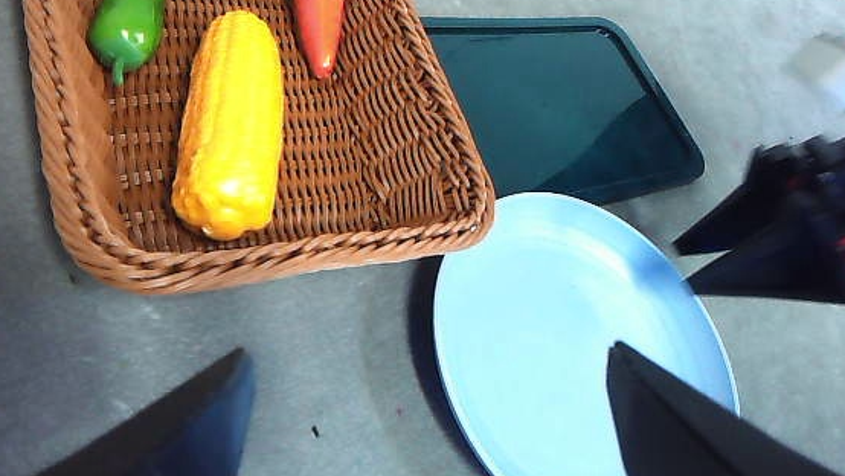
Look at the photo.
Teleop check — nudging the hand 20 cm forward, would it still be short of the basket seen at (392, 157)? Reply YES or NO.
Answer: YES.
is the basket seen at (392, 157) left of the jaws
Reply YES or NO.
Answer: YES.
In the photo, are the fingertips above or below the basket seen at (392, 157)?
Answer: Below.
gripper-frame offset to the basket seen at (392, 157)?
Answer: 2.3 cm left, then 4.4 cm down, then 26.5 cm forward.
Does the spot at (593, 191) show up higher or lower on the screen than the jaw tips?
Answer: Higher.
